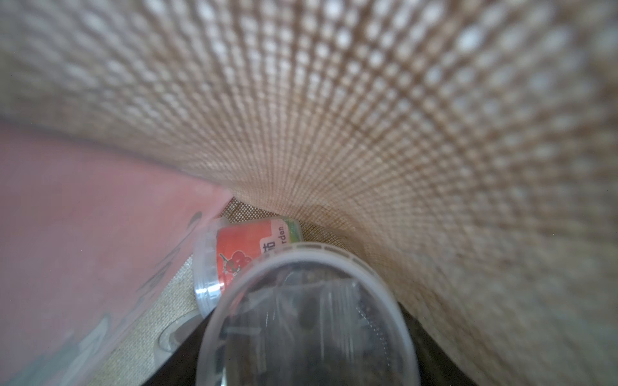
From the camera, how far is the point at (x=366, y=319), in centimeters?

about 7.2 cm

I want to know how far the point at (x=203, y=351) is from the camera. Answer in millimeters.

about 64 mm

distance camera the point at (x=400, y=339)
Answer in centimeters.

about 6.8 cm

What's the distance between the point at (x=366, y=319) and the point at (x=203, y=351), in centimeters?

about 5.2 cm

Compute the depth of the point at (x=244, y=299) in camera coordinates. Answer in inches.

about 2.9 in

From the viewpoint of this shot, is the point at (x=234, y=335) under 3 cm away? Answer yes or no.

no

